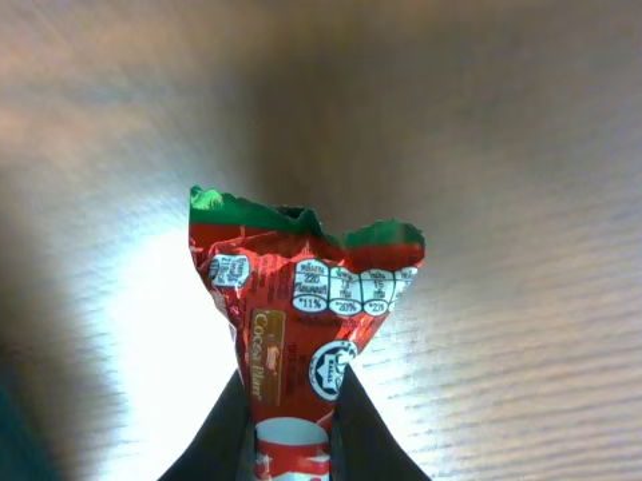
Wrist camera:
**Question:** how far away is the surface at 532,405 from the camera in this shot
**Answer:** About 0.124 m.

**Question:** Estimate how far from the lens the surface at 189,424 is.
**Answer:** That's 0.125 m.

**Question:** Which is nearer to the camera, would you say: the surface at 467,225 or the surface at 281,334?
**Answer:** The surface at 281,334 is nearer the lens.

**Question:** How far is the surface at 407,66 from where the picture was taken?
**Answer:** Approximately 0.094 m.

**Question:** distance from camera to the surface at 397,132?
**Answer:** It's roughly 0.098 m from the lens.

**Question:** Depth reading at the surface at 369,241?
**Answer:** Close to 0.072 m.

